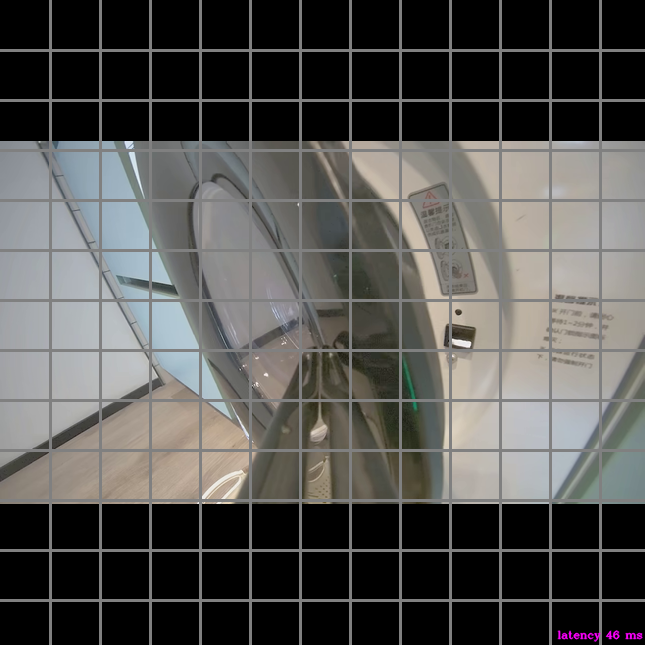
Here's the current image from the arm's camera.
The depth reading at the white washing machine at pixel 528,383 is 16 cm.
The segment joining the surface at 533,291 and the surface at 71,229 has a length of 117 cm.
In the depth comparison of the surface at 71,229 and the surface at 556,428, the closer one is the surface at 556,428.
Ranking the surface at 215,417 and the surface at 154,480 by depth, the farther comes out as the surface at 215,417.
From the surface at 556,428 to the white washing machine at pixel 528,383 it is 4 cm.
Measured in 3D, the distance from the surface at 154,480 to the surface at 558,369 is 89 cm.
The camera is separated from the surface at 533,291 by 14 cm.
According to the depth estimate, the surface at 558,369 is 15 cm from the camera.
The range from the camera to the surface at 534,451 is 18 cm.
